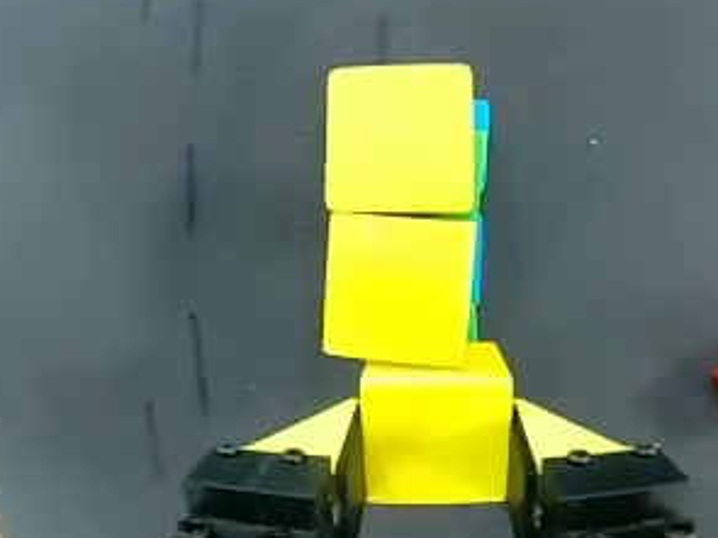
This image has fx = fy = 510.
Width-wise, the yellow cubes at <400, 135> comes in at 30 millimetres.
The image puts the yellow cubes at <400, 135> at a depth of 102 millimetres.
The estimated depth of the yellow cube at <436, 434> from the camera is 101 millimetres.
